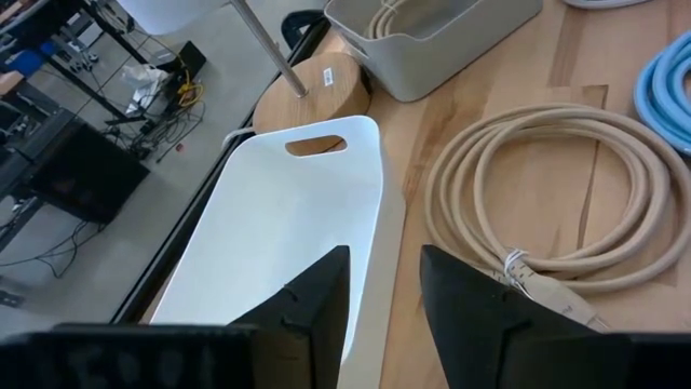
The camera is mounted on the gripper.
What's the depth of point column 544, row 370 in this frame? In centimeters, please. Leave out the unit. 4.9
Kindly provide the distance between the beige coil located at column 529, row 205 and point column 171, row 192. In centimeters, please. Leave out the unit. 249.2
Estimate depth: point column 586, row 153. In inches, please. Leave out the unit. 9.7
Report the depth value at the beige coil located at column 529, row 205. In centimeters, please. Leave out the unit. 24.4
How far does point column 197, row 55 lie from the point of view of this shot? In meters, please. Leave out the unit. 3.441
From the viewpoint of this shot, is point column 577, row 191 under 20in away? yep
